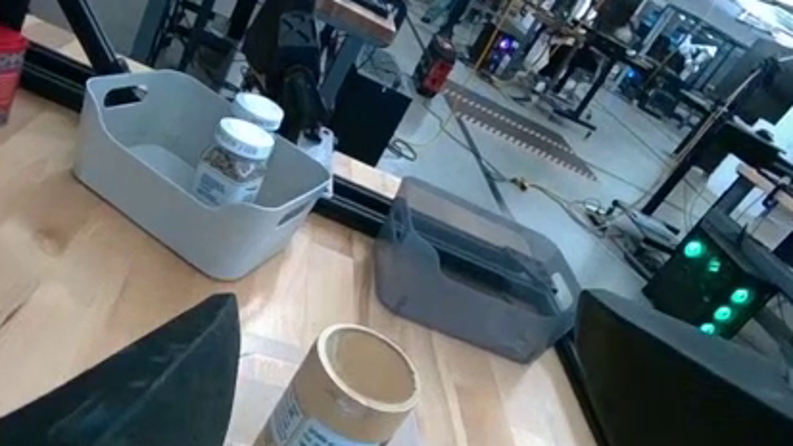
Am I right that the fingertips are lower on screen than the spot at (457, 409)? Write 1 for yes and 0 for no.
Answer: 0
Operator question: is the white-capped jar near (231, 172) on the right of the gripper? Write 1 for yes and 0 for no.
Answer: 0
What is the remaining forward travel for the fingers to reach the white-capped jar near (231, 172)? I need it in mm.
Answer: 364
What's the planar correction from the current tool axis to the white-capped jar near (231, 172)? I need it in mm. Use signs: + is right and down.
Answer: [-97, 75]
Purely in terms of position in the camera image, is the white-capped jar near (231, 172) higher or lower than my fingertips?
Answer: higher
